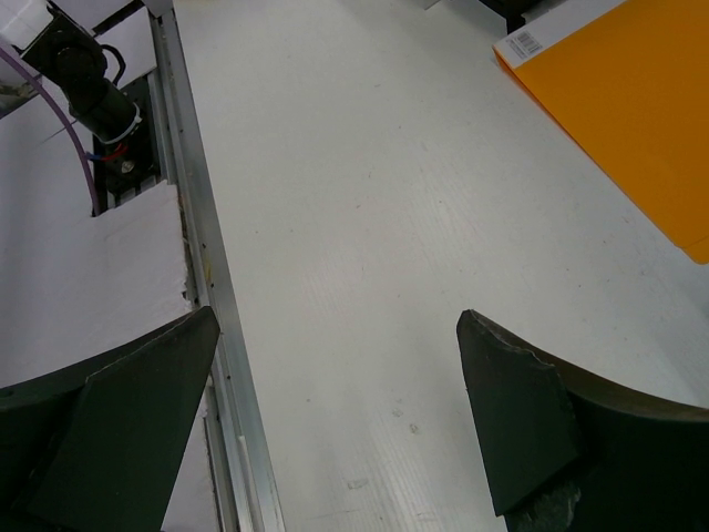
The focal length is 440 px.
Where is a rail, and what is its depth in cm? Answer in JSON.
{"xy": [211, 277], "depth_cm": 41.3}
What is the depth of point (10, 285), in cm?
52.6
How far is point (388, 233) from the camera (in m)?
0.36
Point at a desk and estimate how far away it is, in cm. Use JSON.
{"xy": [355, 200], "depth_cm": 38.6}
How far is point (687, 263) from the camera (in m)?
0.27
